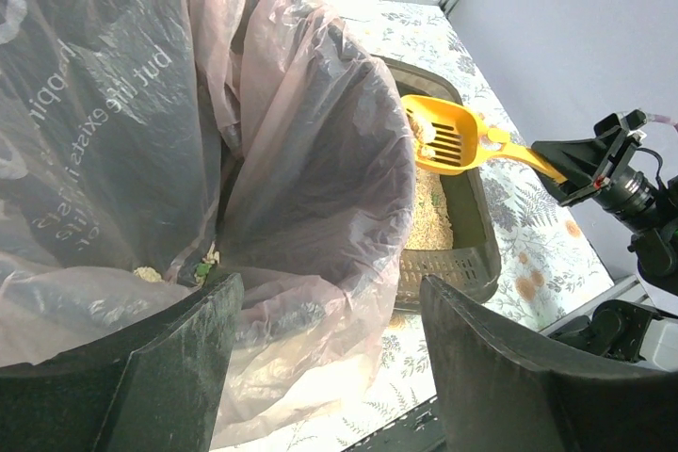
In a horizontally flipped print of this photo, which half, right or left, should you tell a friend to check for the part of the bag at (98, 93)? right
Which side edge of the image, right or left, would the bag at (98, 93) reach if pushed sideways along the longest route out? right
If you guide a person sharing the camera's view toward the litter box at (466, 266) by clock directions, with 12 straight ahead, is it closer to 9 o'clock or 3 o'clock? 3 o'clock
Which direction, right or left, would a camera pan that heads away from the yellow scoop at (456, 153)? left
